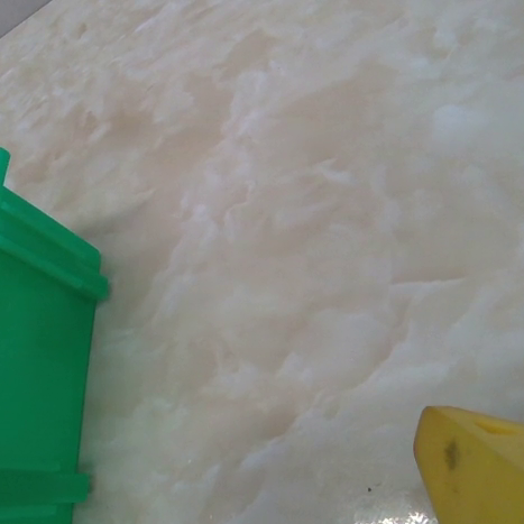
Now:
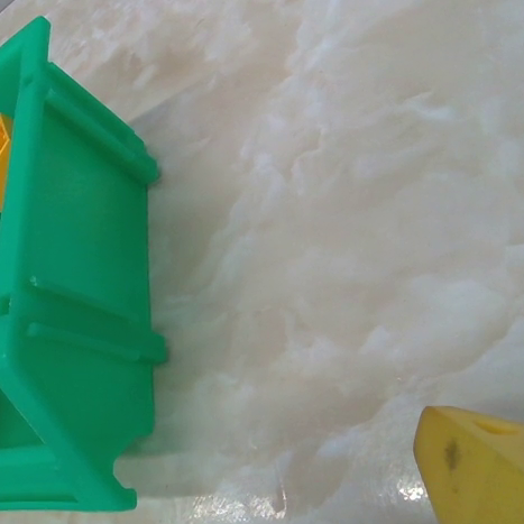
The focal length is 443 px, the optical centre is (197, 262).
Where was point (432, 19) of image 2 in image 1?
[336, 101]
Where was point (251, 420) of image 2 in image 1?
[185, 439]
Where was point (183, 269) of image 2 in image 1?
[128, 306]
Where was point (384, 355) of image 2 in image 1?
[296, 377]
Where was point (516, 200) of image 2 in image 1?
[396, 247]
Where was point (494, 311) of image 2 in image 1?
[380, 337]
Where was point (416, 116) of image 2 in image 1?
[323, 177]
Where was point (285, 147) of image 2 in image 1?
[219, 199]
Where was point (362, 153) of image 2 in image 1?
[281, 206]
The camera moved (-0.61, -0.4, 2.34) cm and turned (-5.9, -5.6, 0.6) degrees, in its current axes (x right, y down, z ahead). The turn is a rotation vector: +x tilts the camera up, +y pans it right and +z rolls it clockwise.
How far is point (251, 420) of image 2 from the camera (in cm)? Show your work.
Same point in image 1: (185, 439)
Lens distortion: small
With the camera's turn undone = (185, 439) rotated by (5.9, 5.6, -0.6) degrees = (230, 388)
Shift in y = 388 - 420 = -32 px
Pixels from centre = 388 - 262 = 126 px
Depth = (focal length * move down - pixels from centre * move ahead) / shift = (443 * (-0.4) - 126 * 2.34) / (-32) = (-177.2 - 294.84) / (-32) = -472.04 / (-32) = 14.8 cm
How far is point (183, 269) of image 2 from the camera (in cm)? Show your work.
Same point in image 1: (128, 306)
Lens distortion: small
With the camera's turn undone = (128, 306) rotated by (5.9, 5.6, -0.6) degrees = (172, 260)
Shift in x = 172 - 183 = -11 px
Pixels from centre = 172 - 197 = -25 px
Depth = (focal length * move right - pixels from centre * move ahead) / shift = (443 * (-0.61) - (-25) * 2.34) / (-11) = (-270.23 - (-58.5)) / (-11) = -211.73 / (-11) = 19.2 cm
